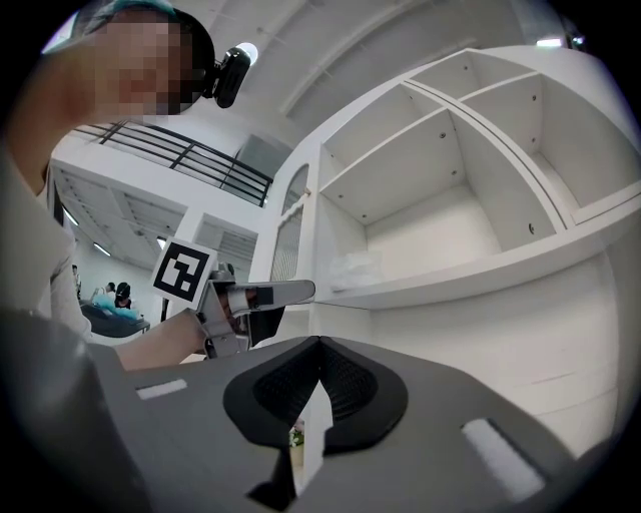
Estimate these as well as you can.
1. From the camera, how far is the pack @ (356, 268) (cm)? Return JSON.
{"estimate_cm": 25.3}
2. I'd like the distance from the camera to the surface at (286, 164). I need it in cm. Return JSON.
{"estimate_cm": 211.6}
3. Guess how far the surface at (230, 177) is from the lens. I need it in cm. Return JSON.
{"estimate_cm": 218.7}
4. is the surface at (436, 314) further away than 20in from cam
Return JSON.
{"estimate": false}
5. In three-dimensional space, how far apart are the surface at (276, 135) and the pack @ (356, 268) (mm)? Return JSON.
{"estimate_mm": 4102}
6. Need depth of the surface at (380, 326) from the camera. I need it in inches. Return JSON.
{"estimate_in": 16.5}
